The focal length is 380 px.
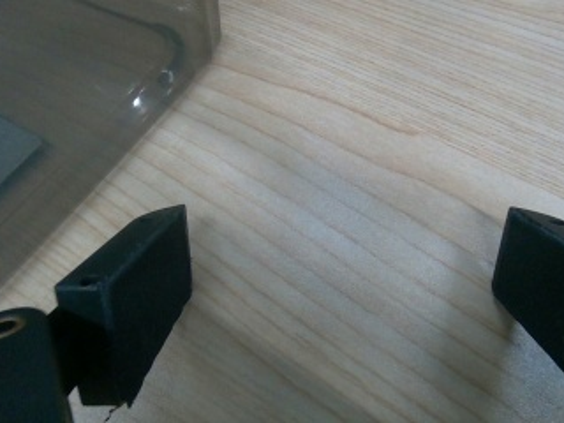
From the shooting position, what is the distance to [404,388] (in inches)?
3.45

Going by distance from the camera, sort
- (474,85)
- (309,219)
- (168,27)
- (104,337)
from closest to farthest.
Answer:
(104,337) < (309,219) < (474,85) < (168,27)

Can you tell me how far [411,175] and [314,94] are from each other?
0.044 meters

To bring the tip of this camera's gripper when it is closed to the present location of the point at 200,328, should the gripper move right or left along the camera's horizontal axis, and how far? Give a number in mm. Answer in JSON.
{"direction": "left", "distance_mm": 36}

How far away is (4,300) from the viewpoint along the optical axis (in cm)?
10.4

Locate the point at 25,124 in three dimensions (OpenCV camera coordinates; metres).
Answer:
(-0.085, -0.029, 0.131)

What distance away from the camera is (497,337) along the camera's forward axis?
9.1 centimetres

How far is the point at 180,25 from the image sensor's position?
0.498ft

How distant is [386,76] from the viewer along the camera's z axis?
134mm

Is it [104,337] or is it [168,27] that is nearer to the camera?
[104,337]

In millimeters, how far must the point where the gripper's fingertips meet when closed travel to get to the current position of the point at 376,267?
16

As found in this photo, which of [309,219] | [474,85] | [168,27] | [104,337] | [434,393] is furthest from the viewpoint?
[168,27]

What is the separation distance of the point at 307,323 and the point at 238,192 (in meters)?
0.043

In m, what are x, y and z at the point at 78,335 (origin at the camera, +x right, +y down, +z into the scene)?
(-0.033, 0.020, 0.063)

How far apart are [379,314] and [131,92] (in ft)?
0.361

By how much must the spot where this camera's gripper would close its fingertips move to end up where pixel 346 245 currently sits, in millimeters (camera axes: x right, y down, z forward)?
(2, 3, -6)

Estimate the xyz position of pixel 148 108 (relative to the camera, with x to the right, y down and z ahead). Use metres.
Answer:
(-0.045, -0.035, 0.132)

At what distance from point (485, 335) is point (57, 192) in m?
0.126

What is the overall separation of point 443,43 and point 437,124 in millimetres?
40

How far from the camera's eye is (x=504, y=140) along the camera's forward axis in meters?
0.119

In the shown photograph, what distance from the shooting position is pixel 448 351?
91 mm

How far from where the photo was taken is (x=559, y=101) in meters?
0.125

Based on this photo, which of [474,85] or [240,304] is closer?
[240,304]

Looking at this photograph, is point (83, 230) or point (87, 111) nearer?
point (83, 230)

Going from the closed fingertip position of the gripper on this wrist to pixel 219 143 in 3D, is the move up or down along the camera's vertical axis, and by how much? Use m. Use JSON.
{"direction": "up", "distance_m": 0.028}

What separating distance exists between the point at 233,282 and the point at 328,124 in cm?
6.0

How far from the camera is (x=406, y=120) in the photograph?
0.408 feet
